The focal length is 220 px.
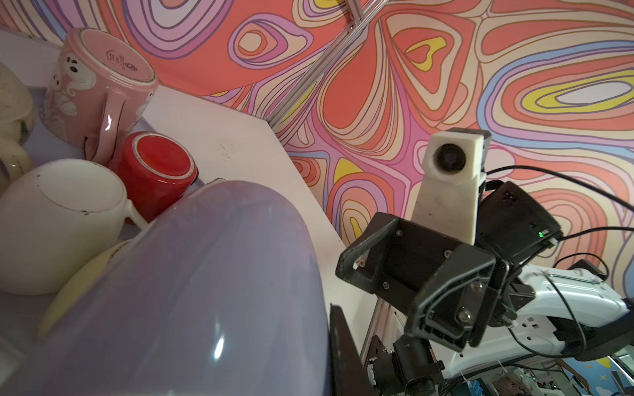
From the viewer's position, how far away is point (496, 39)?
59.2cm

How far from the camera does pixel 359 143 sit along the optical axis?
0.765 meters

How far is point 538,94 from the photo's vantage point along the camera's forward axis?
56.5 cm

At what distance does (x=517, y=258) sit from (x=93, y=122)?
1.618 feet

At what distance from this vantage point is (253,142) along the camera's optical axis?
2.188ft

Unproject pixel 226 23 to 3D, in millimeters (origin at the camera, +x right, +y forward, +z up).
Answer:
(-215, 516, 372)

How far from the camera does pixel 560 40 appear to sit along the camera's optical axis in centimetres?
54.0

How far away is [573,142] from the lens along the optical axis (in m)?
0.545

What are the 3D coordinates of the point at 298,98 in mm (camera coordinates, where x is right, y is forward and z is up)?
(-80, 845, 341)

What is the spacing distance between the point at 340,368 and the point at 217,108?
2.237 ft

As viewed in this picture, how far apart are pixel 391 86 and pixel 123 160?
70.6 cm

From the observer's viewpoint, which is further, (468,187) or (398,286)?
(398,286)

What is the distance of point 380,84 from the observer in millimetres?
723

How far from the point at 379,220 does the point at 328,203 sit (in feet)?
2.122

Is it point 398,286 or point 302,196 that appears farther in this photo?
point 302,196

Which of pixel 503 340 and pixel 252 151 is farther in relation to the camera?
pixel 252 151

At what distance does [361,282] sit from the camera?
17.1cm

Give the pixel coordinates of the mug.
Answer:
(205, 291)
